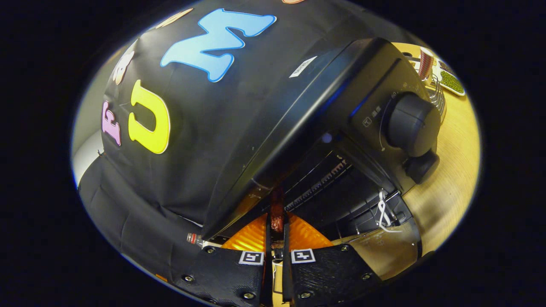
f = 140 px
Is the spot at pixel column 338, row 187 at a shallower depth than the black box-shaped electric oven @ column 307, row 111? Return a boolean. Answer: False
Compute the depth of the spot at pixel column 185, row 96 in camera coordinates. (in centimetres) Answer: Roughly 34.2 centimetres from the viewpoint.
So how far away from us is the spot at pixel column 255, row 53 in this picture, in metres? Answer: Somewhere near 0.276 metres.
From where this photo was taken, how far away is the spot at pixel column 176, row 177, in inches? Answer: That's 19.2 inches.
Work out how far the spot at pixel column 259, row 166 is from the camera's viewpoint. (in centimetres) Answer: Roughly 7.2 centimetres from the viewpoint.
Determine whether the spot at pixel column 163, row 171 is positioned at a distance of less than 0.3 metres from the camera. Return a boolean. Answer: False
